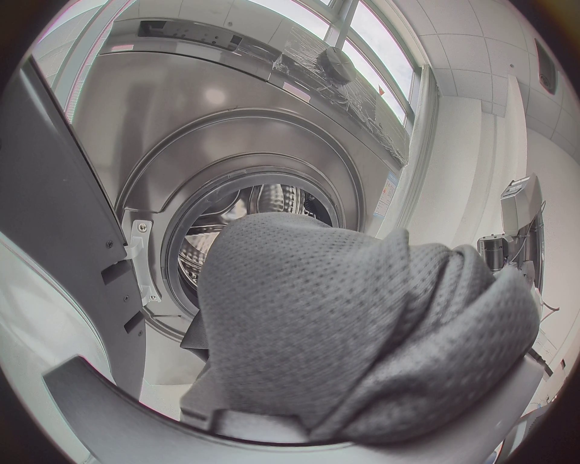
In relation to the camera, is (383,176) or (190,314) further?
(383,176)

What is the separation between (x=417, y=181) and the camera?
1.588 m

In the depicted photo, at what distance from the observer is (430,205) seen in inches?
64.21

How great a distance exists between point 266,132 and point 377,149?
21.6 centimetres

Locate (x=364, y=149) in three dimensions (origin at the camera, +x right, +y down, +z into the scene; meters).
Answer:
(0.130, -0.143, 0.240)

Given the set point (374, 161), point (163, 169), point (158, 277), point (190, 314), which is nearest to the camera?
point (163, 169)

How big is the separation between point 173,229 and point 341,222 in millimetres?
275

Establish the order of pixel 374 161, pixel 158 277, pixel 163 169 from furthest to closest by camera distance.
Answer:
pixel 374 161 → pixel 158 277 → pixel 163 169

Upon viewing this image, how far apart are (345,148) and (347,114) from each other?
0.172ft

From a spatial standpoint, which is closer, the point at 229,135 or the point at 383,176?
the point at 229,135

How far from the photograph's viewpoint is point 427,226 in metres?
1.667

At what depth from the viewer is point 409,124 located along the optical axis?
1.398m

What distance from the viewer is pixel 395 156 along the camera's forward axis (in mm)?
286

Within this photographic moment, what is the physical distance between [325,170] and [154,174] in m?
0.229

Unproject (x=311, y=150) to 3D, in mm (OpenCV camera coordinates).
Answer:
(31, -115, 207)

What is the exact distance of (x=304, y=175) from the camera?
21.5 cm

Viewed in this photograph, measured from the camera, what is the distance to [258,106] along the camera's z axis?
14.3 centimetres

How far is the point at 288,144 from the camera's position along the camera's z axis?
188 millimetres

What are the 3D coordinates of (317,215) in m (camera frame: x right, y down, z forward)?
(0.055, -0.032, 0.305)

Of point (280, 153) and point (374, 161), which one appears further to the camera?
point (374, 161)

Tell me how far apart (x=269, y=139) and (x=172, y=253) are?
0.609ft

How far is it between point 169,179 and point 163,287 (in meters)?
0.149

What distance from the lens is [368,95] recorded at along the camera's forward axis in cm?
19.8
